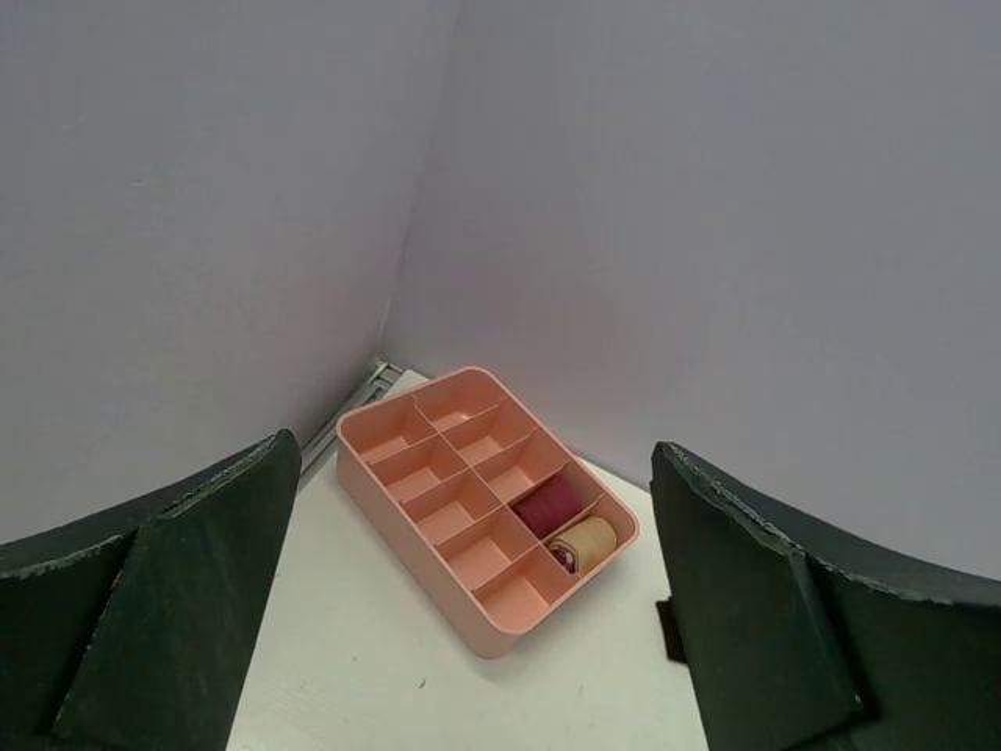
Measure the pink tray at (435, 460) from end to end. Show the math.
Physical size ~ 30.1 cm
Edge pixels: (393, 397), (566, 598)
Size in the image = sqrt((566 - 393)**2 + (598 - 397)**2) = 265 px
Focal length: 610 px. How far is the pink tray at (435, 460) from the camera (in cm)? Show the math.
Depth = focal length * physical size / size in the image = 610 * 30.1 / 265 = 69.3 cm
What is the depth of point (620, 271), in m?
0.695
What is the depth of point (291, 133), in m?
0.440
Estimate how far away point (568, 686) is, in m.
0.631
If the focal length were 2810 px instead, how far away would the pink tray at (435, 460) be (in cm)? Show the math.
Depth = focal length * physical size / size in the image = 2810 * 30.1 / 265 = 319.2 cm
